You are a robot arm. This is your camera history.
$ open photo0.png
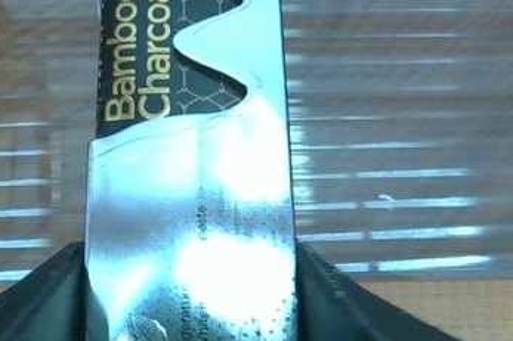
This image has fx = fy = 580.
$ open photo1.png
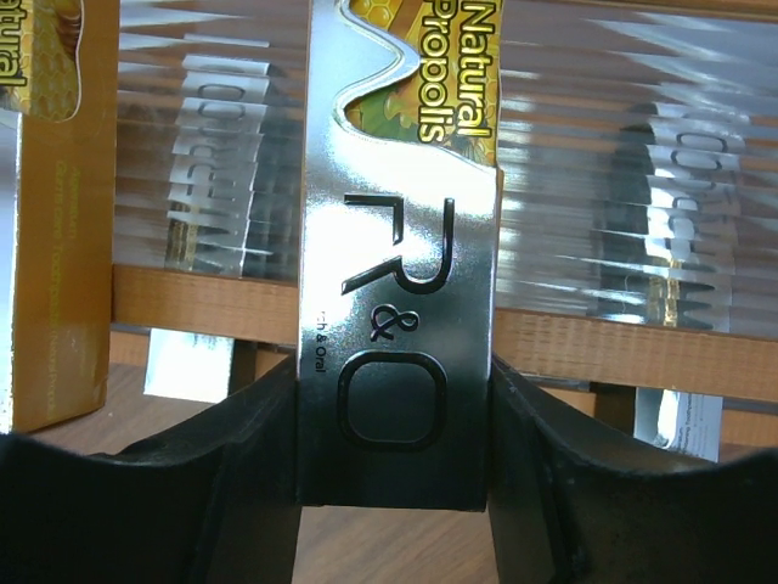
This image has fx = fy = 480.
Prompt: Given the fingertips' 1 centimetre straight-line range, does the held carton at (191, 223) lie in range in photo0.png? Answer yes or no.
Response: No

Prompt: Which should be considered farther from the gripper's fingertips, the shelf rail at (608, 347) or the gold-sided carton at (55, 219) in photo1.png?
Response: The gold-sided carton

